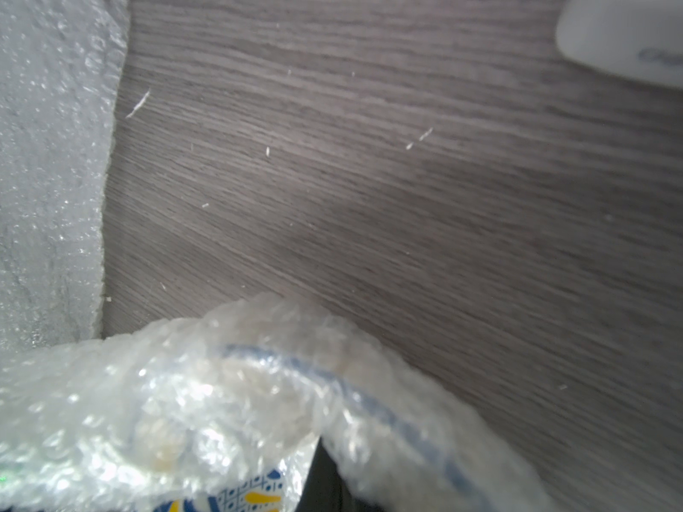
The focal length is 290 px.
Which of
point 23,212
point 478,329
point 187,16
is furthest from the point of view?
point 23,212

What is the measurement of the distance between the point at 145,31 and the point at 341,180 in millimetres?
110

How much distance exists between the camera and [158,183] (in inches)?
5.52

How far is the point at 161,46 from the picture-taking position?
0.123 meters

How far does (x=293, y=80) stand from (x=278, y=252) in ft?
0.187

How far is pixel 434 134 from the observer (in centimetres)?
8.2

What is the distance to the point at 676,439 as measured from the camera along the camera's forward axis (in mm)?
69

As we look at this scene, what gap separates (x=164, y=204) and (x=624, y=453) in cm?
18.9

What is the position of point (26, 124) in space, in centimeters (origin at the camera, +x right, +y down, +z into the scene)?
(-19.1, -7.4, 18.1)

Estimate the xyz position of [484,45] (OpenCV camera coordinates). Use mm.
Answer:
(37, -50, 73)

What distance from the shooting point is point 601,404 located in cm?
7.5

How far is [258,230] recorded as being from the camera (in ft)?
0.381

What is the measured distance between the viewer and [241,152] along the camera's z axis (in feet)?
0.371

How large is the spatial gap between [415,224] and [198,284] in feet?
0.351

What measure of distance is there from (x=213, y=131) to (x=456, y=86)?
0.303ft

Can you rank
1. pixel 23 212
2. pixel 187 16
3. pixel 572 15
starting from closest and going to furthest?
pixel 572 15 < pixel 187 16 < pixel 23 212

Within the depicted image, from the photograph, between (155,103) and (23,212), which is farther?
(23,212)

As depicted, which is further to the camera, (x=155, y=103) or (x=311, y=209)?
(x=155, y=103)

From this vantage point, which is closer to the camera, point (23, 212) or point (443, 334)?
point (443, 334)

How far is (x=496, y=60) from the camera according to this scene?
72 mm

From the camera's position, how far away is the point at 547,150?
71 millimetres

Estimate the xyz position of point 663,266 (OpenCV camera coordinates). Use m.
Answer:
(0.075, 0.002, 0.065)

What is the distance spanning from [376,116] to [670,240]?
0.078 metres
